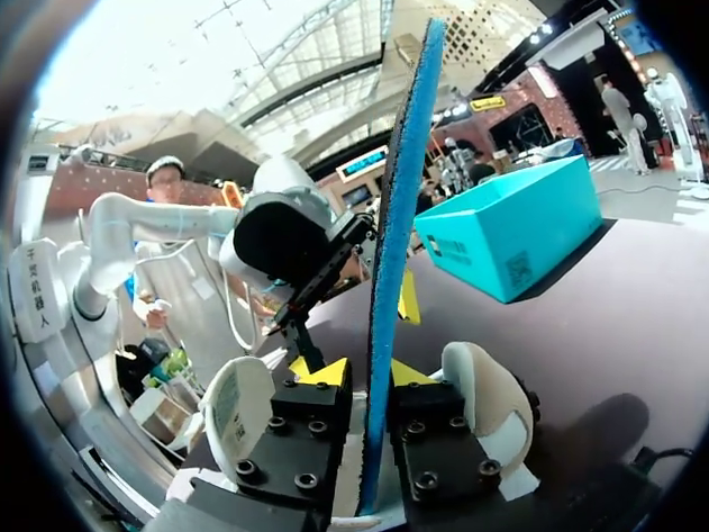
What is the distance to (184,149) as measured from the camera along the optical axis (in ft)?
12.57

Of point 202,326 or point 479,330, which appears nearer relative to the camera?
point 479,330

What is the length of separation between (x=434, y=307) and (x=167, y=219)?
652 mm

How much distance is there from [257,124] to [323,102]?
1.86 metres

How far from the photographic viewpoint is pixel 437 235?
1.519 ft

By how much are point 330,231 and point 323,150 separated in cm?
739.7

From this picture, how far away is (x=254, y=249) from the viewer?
192mm

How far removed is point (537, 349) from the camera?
181 millimetres

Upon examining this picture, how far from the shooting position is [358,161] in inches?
270.40

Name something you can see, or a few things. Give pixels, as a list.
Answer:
- insole (401, 221)

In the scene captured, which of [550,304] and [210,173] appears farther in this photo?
[210,173]

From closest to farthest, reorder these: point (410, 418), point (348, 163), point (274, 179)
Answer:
point (410, 418) → point (274, 179) → point (348, 163)

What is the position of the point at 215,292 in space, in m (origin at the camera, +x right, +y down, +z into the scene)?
(-0.605, 0.111, 0.895)

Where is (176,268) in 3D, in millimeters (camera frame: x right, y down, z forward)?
(-751, 3, 795)

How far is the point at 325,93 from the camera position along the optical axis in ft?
16.66

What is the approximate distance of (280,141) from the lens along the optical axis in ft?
19.02

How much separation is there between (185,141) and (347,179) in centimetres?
482.5

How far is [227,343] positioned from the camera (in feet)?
2.79
